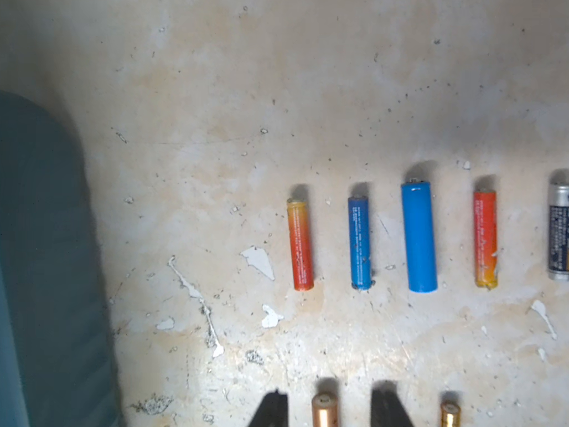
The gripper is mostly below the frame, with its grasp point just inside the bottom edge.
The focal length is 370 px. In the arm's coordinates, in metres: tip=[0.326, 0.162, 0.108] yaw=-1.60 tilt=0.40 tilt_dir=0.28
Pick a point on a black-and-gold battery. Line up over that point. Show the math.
Black-and-gold battery: pixel (325, 404)
Spot straight below the gripper: (337, 291)
Offset right in the image: about -0.005 m
Offset up in the image: about -0.052 m
Image right, in the arm's axes = (cos(yaw), sin(yaw)) = (cos(-1.60), sin(-1.60)) = (-0.029, -1.000)
Image up, in the arm's axes = (-sin(yaw), cos(yaw)) = (1.000, -0.029)
Move = offset right * image right + offset up * image up = -0.005 * (-0.029, -1.000) + (-0.052) * (1.000, -0.029) = (-0.052, 0.007) m
Goal = tip + move = (0.326, 0.162) + (-0.052, 0.007) = (0.274, 0.169) m
Length of the move = sqrt((-0.052)^2 + 0.007^2) = 0.052 m
Lined up before moving (within 0.02 m)? 0.052 >= 0.02, so no
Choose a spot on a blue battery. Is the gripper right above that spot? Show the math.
Blue battery: pixel (418, 212)
Spot straight below the gripper: (337, 291)
Offset right in the image: about 0.037 m
Offset up in the image: about 0.040 m
Image right, in the arm's axes = (cos(yaw), sin(yaw)) = (cos(-1.60), sin(-1.60)) = (-0.029, -1.000)
Image up, in the arm's axes = (-sin(yaw), cos(yaw)) = (1.000, -0.029)
Move = offset right * image right + offset up * image up = 0.037 * (-0.029, -1.000) + 0.040 * (1.000, -0.029) = (0.039, -0.038) m
Goal = tip + move = (0.326, 0.162) + (0.039, -0.038) = (0.365, 0.124) m
Length of the move = sqrt(0.039^2 + (-0.038)^2) = 0.054 m
Lined up (within 0.02 m)? 0.054 >= 0.02, so no
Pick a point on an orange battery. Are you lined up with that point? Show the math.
Orange battery: pixel (484, 198)
Spot straight below the gripper: (337, 291)
Offset right in the image: about 0.067 m
Offset up in the image: about 0.046 m
Image right, in the arm's axes = (cos(yaw), sin(yaw)) = (cos(-1.60), sin(-1.60)) = (-0.029, -1.000)
Image up, in the arm's axes = (-sin(yaw), cos(yaw)) = (1.000, -0.029)
Move = offset right * image right + offset up * image up = 0.067 * (-0.029, -1.000) + 0.046 * (1.000, -0.029) = (0.044, -0.068) m
Goal = tip + move = (0.326, 0.162) + (0.044, -0.068) = (0.370, 0.094) m
Length of the move = sqrt(0.044^2 + (-0.068)^2) = 0.081 m
Lined up (within 0.02 m)? 0.081 >= 0.02, so no
